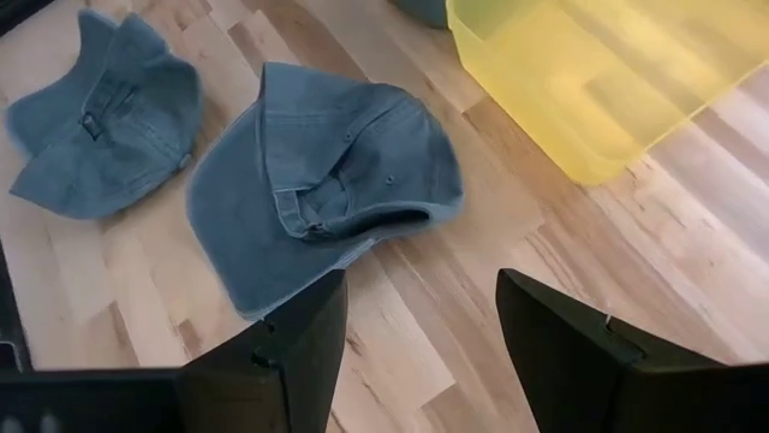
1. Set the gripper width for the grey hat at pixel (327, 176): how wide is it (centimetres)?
22.6
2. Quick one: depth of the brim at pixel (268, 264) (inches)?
12.8
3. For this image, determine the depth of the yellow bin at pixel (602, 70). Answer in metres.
0.330
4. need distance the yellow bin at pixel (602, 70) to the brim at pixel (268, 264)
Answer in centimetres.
32.8
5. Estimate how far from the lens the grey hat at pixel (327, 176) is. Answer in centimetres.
34.3
